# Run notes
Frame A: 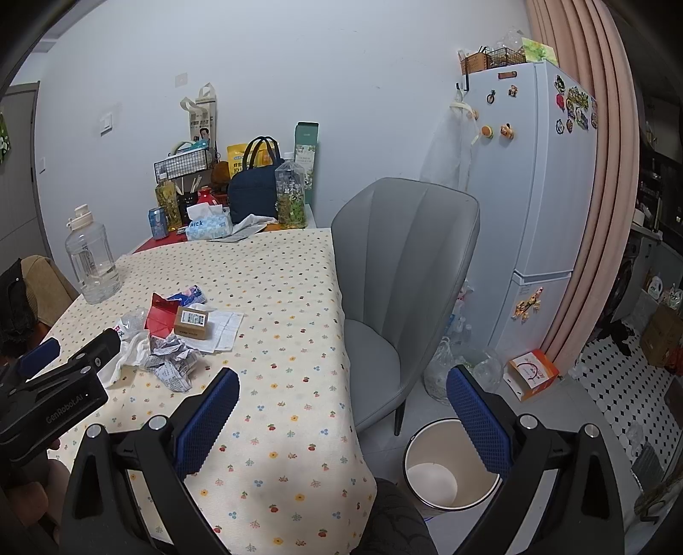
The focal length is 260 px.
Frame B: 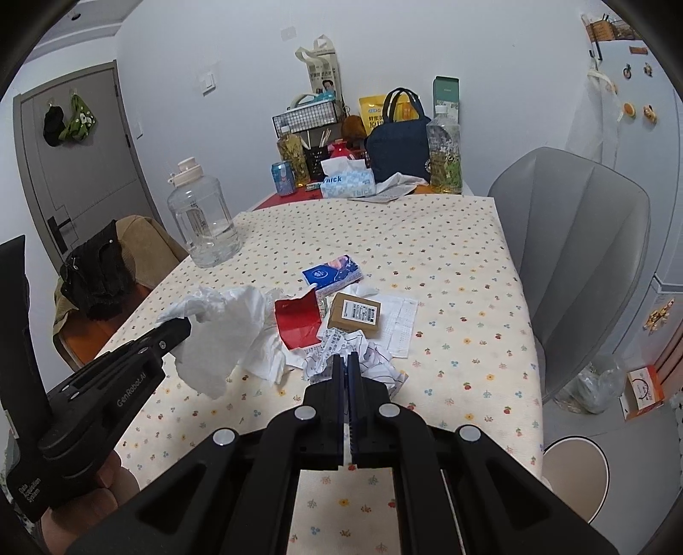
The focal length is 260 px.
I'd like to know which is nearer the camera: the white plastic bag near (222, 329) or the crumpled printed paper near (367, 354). crumpled printed paper
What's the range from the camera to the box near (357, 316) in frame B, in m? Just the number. 0.25
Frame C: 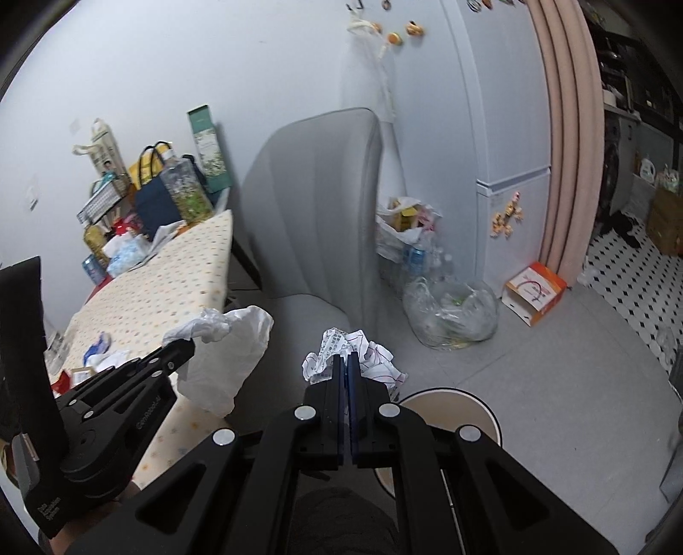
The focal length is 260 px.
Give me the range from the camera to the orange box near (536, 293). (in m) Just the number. 0.89
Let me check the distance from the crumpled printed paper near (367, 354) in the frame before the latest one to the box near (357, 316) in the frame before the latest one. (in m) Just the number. 0.10
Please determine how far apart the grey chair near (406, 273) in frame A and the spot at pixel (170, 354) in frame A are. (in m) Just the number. 0.59
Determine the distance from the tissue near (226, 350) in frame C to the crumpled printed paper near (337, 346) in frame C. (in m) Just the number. 0.12
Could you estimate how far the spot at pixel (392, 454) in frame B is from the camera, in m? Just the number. 0.07
